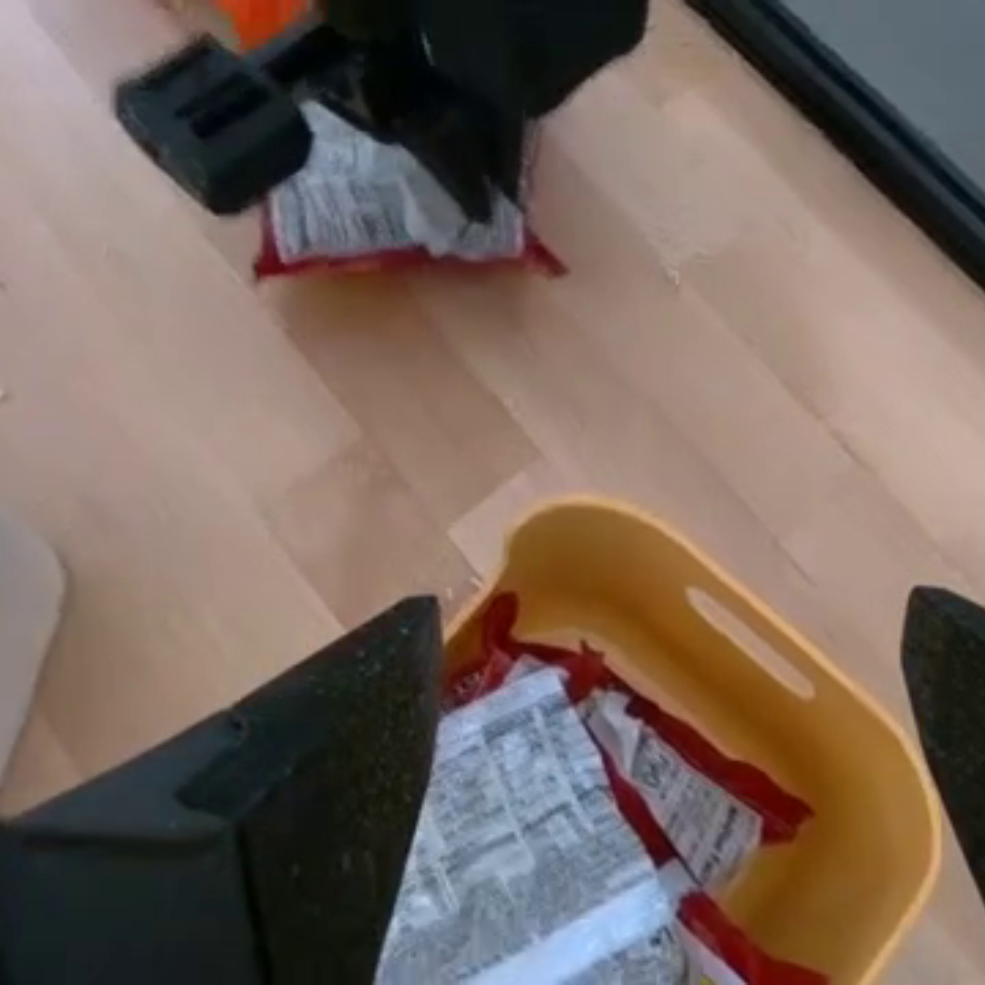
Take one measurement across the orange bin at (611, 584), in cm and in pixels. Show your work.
Physical size: about 14.3 cm
Edges: (507, 542), (917, 912)
Size in the image = sqrt((917 - 507)^2 + (912 - 542)^2) = 552 px
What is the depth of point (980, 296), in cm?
37.4
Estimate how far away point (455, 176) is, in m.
0.302
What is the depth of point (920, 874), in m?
0.224
